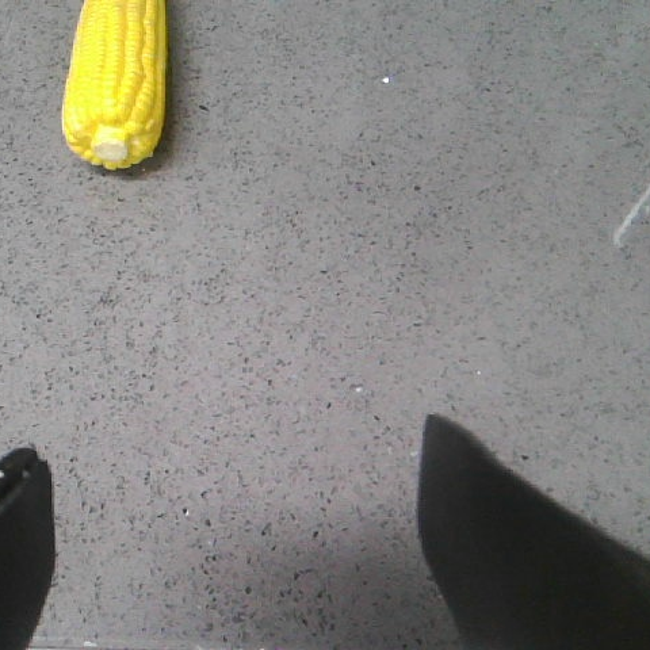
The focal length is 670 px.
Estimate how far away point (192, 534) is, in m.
0.258
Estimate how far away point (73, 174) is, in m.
0.351
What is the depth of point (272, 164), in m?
0.354
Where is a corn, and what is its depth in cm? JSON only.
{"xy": [115, 81], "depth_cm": 32.3}
